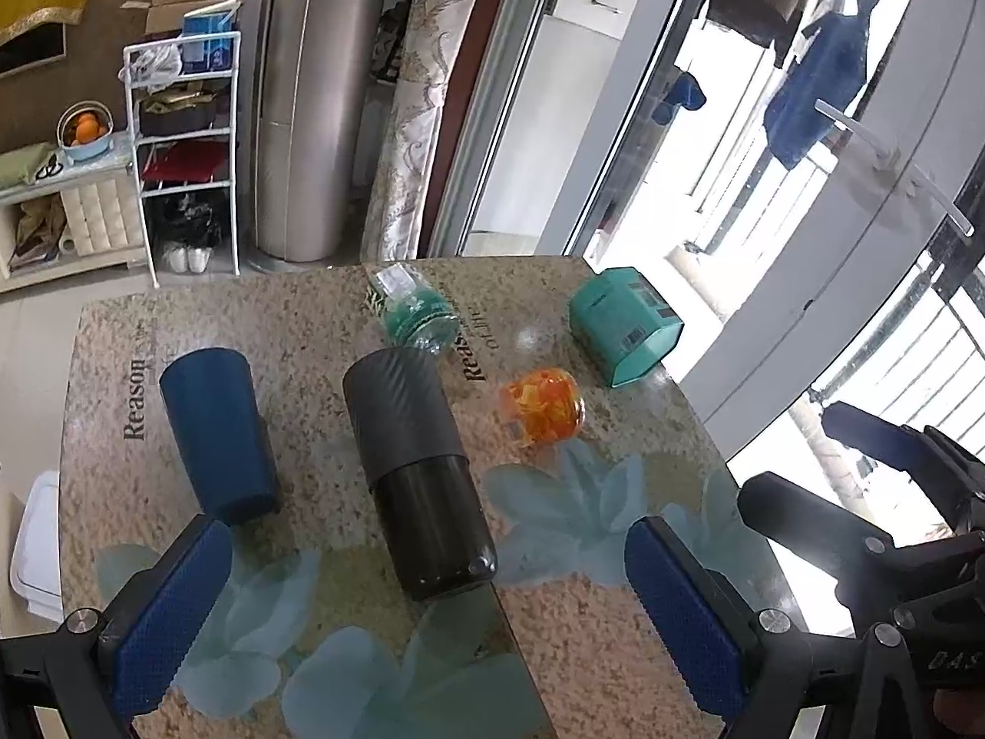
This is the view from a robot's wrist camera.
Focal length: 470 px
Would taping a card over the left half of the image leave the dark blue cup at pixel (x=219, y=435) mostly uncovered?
No
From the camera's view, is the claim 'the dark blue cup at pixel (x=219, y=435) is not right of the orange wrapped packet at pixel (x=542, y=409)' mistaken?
No
